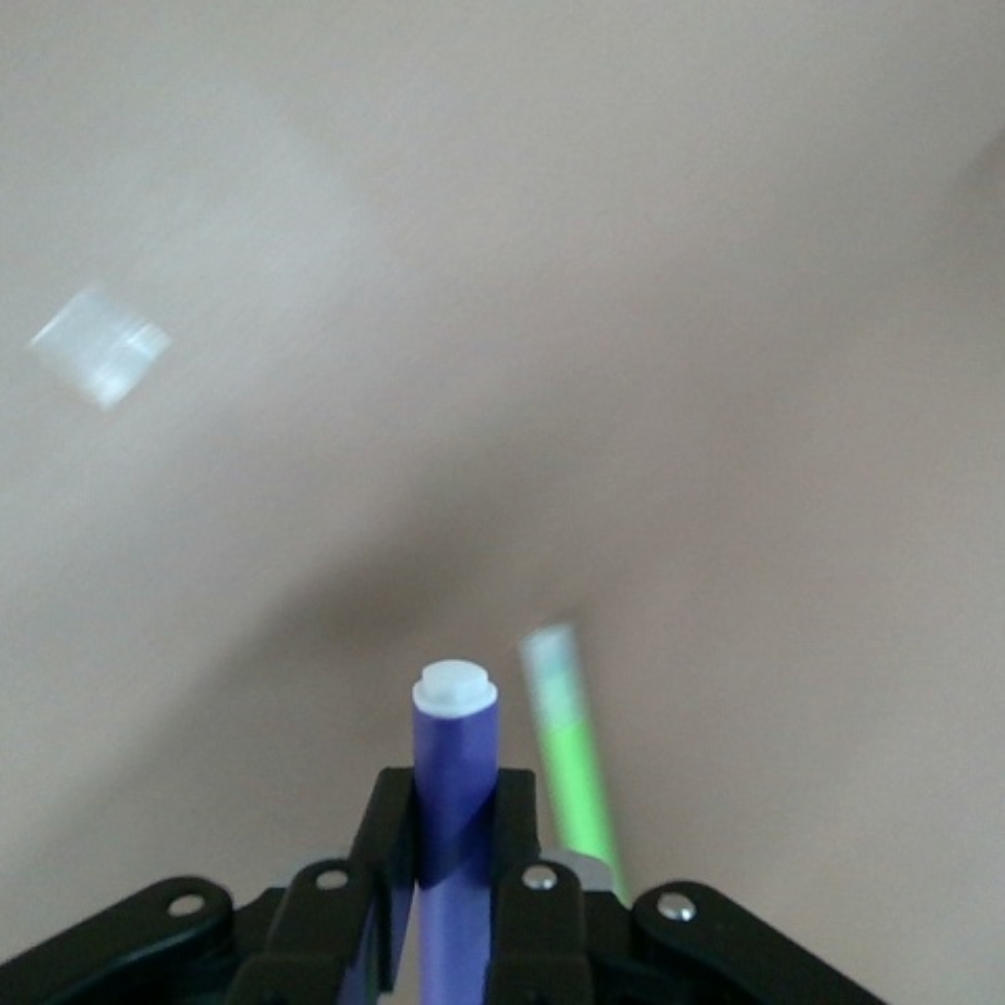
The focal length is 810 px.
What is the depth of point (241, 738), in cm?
28.5
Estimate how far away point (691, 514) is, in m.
0.319
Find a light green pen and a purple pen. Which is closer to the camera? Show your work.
Light green pen: pixel (566, 733), depth ≈ 30.8 cm
Purple pen: pixel (453, 691), depth ≈ 14.2 cm
Comparison: 14.2 < 30.8
Answer: purple pen
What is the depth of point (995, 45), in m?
0.325
